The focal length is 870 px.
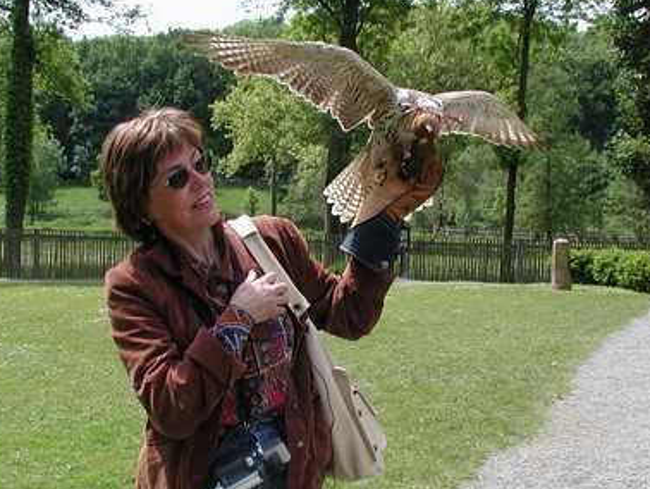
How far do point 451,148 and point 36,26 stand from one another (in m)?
17.1

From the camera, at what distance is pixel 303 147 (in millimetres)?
47437

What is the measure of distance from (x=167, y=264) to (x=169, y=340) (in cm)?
20

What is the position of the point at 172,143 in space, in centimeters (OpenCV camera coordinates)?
(-37, -24, 211)

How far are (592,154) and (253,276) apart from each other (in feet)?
163

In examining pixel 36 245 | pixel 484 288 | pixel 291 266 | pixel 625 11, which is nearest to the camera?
pixel 291 266

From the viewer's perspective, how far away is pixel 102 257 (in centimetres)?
2755

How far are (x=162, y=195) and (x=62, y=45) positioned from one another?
36206mm

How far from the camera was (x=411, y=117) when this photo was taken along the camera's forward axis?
2495mm

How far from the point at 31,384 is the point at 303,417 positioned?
26.4 feet

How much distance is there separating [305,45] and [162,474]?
4.81 ft

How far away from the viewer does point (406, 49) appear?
39.4 meters

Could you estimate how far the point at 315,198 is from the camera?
59030mm

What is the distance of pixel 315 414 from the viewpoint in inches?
92.9

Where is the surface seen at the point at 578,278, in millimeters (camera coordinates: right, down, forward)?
(7605, 1004, 25614)

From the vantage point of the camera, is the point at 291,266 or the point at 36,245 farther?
the point at 36,245

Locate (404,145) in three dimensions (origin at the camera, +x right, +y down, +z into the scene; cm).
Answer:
(22, -27, 235)

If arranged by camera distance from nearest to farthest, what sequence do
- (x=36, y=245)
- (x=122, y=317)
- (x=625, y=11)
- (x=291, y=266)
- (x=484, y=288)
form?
(x=122, y=317) < (x=291, y=266) < (x=484, y=288) < (x=36, y=245) < (x=625, y=11)

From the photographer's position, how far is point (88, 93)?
1625 inches

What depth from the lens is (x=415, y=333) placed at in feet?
47.3

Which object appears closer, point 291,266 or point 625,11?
point 291,266

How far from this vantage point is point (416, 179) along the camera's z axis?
2318mm

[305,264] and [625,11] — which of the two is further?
[625,11]
